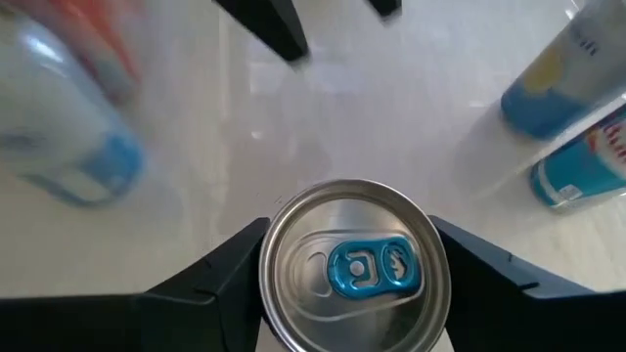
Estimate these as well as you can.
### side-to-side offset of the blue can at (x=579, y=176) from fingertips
7.1 inches to the right

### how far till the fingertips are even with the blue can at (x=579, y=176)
4.8 inches

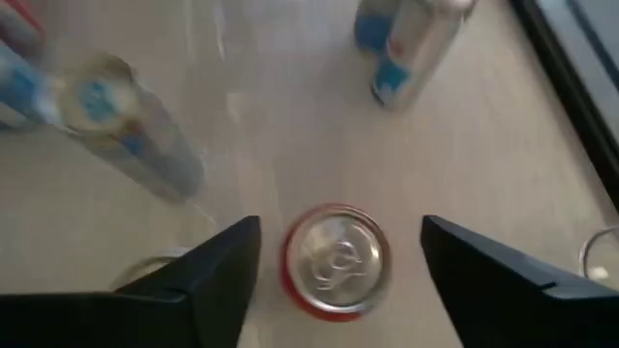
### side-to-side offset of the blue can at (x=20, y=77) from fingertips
10.4 inches to the left

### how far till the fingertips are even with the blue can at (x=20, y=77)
7.2 inches

